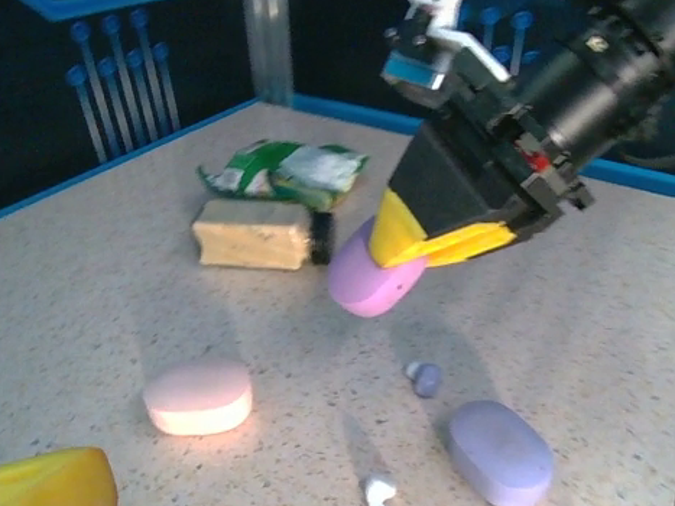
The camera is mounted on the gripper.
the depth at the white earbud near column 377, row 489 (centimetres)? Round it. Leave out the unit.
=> 27
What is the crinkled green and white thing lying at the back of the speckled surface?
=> A plastic wrapper or packet
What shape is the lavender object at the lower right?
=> A rounded oval
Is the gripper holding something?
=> Yes, it is holding a pinkish-purple object.
